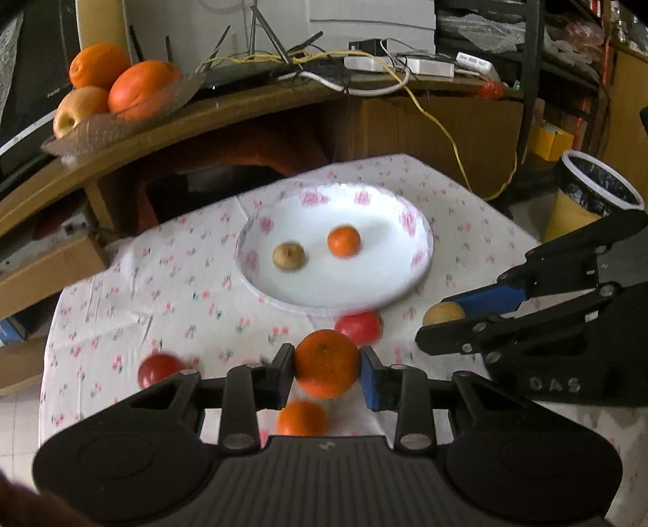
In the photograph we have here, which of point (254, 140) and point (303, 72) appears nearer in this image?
point (303, 72)

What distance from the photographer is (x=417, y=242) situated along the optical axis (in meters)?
0.27

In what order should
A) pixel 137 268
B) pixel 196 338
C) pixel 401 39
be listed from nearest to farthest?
pixel 196 338
pixel 137 268
pixel 401 39

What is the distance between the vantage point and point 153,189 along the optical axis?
1.253 feet

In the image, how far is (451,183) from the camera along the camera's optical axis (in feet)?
1.26

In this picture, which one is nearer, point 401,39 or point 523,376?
point 523,376

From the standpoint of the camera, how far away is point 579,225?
502 millimetres

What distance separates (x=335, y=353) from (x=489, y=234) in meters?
0.26

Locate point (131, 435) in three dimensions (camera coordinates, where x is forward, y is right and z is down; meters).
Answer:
(0.052, -0.045, 0.036)

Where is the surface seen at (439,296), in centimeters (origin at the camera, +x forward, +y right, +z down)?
(25.4, 10.0, 1.4)

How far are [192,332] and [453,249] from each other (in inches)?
10.49

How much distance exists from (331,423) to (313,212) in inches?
8.79

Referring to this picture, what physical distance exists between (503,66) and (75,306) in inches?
46.00

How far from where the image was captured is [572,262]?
119 millimetres

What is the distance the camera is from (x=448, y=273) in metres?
0.27

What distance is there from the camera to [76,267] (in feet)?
0.94

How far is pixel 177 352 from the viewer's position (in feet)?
0.76

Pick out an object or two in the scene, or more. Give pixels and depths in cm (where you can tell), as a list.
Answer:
- wooden shelf (203, 109): 30.8 cm
- white flowered plate (422, 251): 25.6 cm
- lined bin (600, 194)
